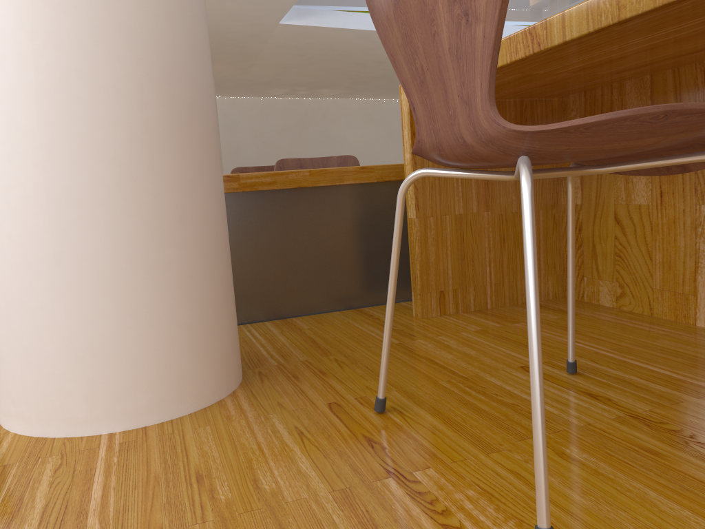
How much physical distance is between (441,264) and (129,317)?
87cm

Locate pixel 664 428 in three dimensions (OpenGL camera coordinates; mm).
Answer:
(420, -220, -821)

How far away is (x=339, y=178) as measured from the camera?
1.73 metres

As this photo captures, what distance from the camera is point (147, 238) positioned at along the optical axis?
0.95 meters

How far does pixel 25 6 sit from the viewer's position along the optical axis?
866 mm

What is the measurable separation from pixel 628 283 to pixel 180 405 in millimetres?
1095

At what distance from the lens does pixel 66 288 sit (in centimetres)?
92

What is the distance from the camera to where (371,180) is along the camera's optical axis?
1.76 metres

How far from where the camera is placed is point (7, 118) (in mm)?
888

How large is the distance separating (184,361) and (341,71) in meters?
10.2

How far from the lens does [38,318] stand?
92 centimetres

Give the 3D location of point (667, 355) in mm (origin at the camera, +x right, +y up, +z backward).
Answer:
(585, -168, -1135)

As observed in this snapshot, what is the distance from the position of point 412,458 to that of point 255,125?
40.0ft

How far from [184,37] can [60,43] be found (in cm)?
19

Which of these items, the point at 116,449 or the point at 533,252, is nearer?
the point at 533,252

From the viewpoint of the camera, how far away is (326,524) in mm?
646

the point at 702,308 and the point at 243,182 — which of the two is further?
the point at 243,182

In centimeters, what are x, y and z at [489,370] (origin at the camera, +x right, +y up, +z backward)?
(25, -19, -112)

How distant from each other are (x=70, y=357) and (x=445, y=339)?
768 millimetres

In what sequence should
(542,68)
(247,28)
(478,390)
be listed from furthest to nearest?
(247,28) → (542,68) → (478,390)

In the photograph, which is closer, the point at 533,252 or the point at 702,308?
the point at 533,252

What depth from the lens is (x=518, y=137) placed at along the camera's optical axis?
619 millimetres

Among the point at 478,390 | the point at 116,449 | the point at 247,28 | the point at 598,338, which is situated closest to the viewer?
the point at 116,449
